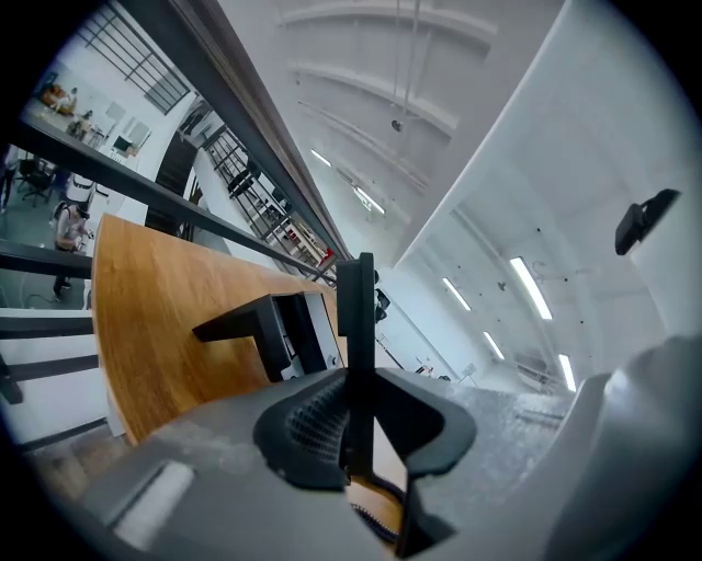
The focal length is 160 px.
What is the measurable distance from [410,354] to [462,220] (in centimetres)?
413.1

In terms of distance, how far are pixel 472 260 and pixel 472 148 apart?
333.8 cm

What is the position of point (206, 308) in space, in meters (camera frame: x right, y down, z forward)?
(-0.155, 0.024, 0.139)

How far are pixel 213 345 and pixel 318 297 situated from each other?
0.391 feet

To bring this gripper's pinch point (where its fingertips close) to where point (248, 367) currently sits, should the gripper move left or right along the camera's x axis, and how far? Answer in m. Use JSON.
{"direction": "left", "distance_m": 0.113}

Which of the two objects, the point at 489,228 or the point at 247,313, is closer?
the point at 247,313

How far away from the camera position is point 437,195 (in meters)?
1.492

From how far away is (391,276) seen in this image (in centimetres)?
523.1

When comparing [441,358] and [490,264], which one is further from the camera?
[441,358]

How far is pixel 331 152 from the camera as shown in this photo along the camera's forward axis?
4337 millimetres

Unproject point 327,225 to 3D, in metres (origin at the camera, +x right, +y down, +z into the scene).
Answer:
(-0.099, -0.214, 0.566)

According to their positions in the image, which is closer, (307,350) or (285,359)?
(285,359)

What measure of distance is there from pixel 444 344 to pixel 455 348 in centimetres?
45.2

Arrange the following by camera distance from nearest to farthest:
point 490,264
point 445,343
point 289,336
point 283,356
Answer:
point 283,356, point 289,336, point 490,264, point 445,343

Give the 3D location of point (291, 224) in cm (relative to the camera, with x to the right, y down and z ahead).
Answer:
(-117.3, -112.4, 282.9)

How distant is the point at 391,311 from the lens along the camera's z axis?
16.787 feet

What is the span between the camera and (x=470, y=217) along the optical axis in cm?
274.3

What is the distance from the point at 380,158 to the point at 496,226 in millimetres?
2818

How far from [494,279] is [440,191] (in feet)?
10.249

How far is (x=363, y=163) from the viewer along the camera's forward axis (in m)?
3.775

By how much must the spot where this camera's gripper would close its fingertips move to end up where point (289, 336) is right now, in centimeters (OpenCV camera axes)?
(-6.3, -1.0, 1.9)

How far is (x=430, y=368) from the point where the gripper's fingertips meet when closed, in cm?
596.6

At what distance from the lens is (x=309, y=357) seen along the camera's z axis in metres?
0.131

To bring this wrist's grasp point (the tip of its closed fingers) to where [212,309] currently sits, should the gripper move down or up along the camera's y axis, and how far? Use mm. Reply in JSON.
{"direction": "up", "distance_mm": 27}

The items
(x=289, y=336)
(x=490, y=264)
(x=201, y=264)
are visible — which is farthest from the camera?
(x=490, y=264)

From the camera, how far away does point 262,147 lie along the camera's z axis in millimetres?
202

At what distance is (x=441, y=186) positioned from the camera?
4.441ft
